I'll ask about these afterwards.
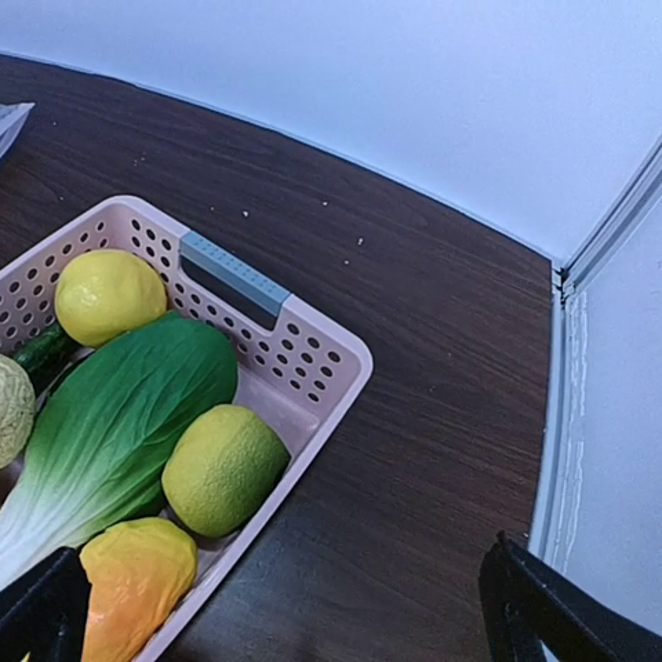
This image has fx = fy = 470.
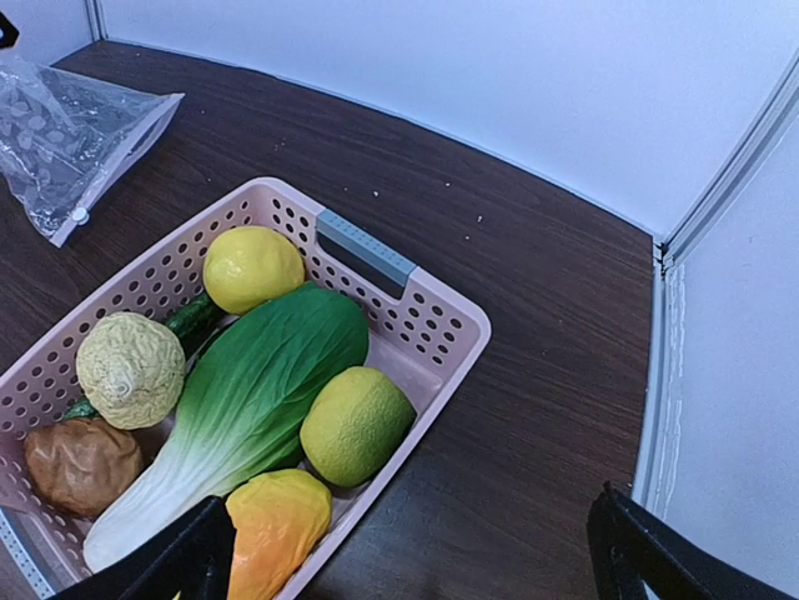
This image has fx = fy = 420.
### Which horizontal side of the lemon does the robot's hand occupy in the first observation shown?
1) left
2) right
2)

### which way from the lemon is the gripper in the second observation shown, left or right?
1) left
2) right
2)

